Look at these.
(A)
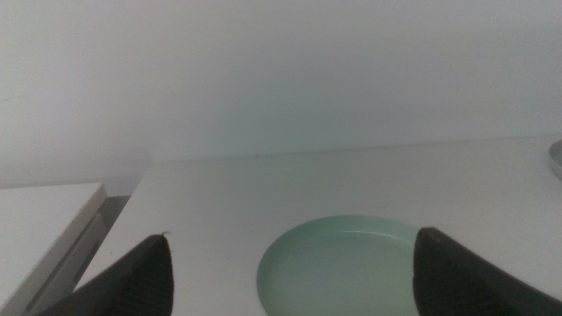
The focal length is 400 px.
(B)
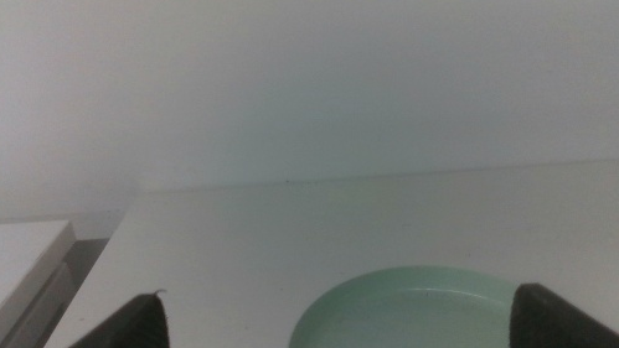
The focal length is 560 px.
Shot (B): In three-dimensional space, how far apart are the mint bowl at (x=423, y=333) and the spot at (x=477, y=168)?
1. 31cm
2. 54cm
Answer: 1
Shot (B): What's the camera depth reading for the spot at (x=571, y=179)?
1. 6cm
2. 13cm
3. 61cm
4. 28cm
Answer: 3
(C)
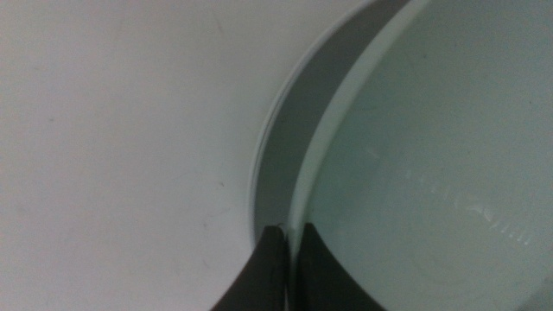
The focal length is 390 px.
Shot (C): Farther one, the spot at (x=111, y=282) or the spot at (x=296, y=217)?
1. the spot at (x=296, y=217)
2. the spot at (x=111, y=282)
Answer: 2
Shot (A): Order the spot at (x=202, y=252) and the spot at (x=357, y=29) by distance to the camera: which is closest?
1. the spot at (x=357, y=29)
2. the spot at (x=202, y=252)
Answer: 2
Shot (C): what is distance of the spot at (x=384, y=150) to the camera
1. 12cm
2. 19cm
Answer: 1
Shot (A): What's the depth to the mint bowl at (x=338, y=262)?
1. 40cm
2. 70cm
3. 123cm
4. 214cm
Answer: 1
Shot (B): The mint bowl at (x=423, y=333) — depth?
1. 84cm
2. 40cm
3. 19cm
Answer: 2
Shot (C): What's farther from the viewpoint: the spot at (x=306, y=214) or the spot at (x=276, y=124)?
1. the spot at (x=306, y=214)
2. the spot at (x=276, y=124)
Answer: 2
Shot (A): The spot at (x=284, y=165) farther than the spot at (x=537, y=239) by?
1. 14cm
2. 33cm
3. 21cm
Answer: 3
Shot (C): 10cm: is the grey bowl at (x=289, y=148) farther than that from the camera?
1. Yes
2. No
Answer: 1
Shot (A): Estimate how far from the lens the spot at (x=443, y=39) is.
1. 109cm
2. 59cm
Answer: 2
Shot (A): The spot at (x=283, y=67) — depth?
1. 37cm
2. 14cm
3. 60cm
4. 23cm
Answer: 3
